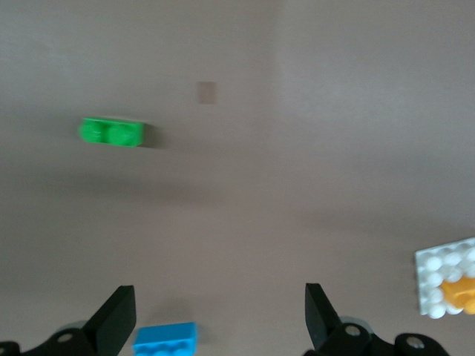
Tell me whether the jaws would still fall short of the block seen at (x=175, y=339) once pushed 20 cm along their axis. Write 1 for yes and 0 for no.
=> 1
Could you work out how far sideways the hand has to go to line up with the block seen at (x=175, y=339) in cm? Just the number. Count right as positive.
=> -9.4
In the wrist image, what vertical offset does the block seen at (x=175, y=339) have from the end effector's pointing axis in cm? Just the number. Positive means down.
=> 21.9
